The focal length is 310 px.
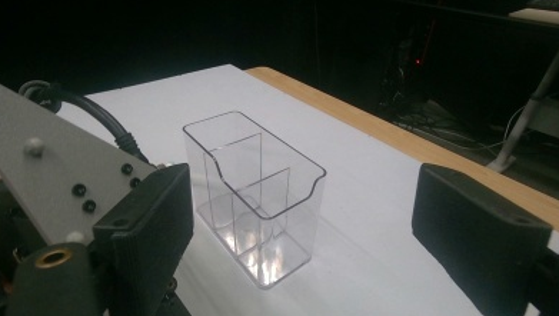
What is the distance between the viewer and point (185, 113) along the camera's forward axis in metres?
0.512

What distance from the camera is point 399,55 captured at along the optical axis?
190.2cm

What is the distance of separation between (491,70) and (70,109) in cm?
187.2

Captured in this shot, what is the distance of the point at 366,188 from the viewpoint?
14.98 inches

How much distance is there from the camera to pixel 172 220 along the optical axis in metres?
0.078

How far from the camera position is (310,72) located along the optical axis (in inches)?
65.51

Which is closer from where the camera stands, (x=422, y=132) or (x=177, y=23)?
(x=177, y=23)

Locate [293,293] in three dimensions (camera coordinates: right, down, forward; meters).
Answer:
(0.012, 0.114, 0.259)

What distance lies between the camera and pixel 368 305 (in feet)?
0.837

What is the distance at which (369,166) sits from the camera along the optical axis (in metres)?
0.418

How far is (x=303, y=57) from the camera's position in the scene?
1577mm

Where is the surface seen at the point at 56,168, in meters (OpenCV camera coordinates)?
(-0.081, 0.004, 0.109)

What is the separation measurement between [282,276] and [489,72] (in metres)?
1.848

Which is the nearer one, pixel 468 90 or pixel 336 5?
pixel 336 5

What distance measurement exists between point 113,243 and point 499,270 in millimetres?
80

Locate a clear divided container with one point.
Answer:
(256, 198)

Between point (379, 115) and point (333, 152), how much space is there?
1.600 meters

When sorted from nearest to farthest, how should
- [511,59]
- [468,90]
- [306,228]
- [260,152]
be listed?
[306,228]
[260,152]
[511,59]
[468,90]
